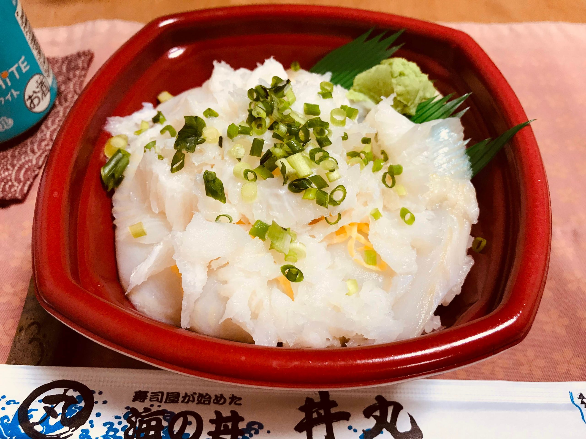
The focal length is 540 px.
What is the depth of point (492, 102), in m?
0.20
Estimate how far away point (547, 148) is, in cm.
24.5
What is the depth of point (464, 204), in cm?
18.2
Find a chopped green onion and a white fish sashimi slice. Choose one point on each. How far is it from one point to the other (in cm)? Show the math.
Chopped green onion: pixel (115, 169), depth ~ 18.8 cm
White fish sashimi slice: pixel (434, 276), depth ~ 17.0 cm
Offset in the image plane ~ 11.3 cm
Depth offset = 18.8 - 17.0 = 1.8 cm
Total distance = sqrt(offset in the image plane**2 + depth offset**2) = sqrt(11.3**2 + 1.8**2) = 11.4 cm
